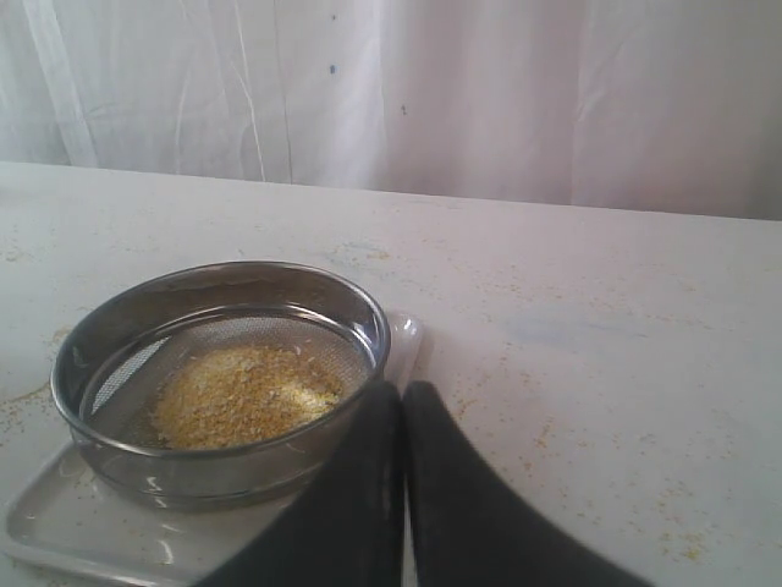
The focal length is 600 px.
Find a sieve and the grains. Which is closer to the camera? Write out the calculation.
Sieve: pixel (221, 355), depth ≈ 43.7 cm
Grains: pixel (246, 394), depth ≈ 38.5 cm
Compare the depths: 38.5 < 43.7
Answer: grains
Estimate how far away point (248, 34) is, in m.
0.82
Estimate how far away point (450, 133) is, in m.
0.78
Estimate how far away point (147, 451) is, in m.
0.30
